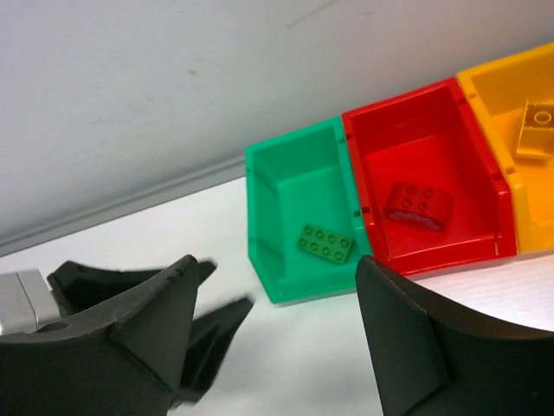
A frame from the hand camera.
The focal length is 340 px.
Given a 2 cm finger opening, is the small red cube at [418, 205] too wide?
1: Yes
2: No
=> 1: Yes
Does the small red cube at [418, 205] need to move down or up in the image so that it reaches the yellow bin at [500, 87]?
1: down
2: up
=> 2: up
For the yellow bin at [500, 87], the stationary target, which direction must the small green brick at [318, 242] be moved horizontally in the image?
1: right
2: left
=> 1: right
